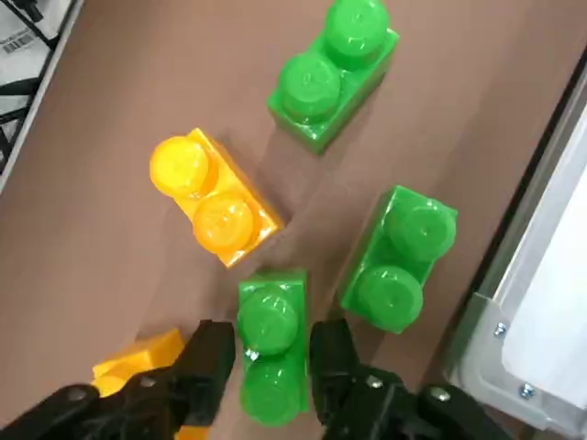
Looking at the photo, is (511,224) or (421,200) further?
(511,224)

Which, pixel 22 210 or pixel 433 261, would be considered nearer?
pixel 433 261

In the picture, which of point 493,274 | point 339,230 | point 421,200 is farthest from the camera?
point 339,230

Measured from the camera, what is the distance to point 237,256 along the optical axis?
16.6cm

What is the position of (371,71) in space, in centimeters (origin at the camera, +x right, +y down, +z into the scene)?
(3.5, -7.0, 16.3)

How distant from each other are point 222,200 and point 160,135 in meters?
0.087

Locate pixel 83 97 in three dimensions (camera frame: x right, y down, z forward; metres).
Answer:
(-0.129, -0.077, 0.213)

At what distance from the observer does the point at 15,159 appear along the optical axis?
0.714ft

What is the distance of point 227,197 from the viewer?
0.152m

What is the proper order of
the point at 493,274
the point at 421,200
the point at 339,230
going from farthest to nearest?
the point at 339,230 > the point at 493,274 > the point at 421,200

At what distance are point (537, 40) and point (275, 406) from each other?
226mm

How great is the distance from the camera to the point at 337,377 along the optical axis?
104 millimetres

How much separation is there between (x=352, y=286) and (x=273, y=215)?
53mm

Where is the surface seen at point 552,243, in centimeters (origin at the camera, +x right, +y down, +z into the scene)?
(12.1, 0.9, 16.7)

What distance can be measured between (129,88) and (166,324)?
0.142 metres

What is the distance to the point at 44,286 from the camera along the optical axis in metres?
0.216

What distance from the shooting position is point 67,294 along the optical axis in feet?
0.704

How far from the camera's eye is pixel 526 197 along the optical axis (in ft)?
0.578

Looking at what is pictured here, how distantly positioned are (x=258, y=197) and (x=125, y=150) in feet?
0.305

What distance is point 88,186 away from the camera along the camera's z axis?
0.213 meters

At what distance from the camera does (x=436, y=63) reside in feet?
0.637

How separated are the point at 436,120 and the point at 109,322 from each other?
0.223 metres
